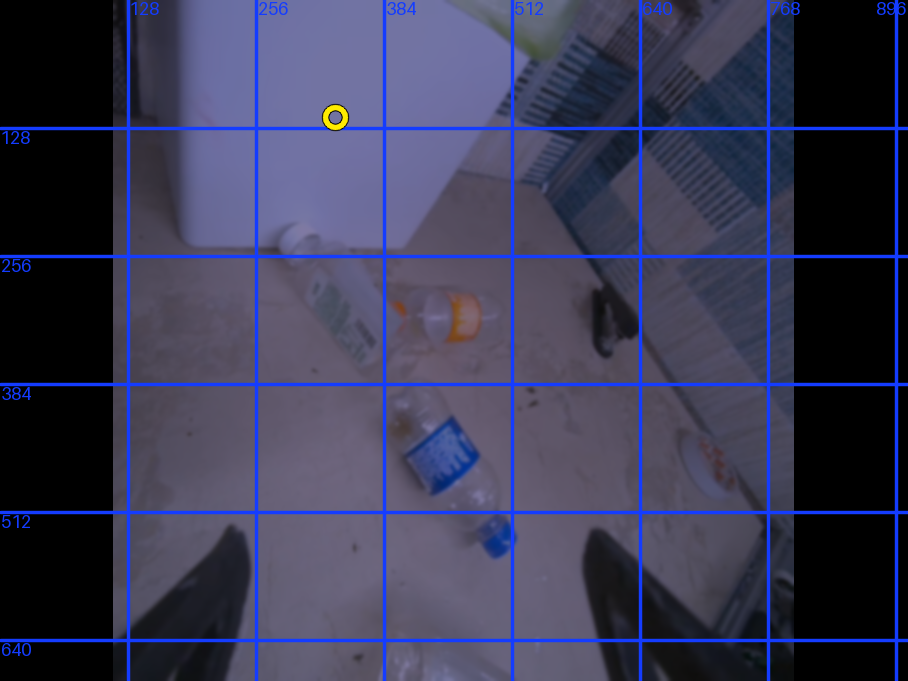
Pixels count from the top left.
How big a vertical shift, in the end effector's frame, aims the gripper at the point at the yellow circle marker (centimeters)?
up 9.3 cm

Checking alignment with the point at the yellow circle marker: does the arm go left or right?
left

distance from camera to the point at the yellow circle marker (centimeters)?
31.0 cm

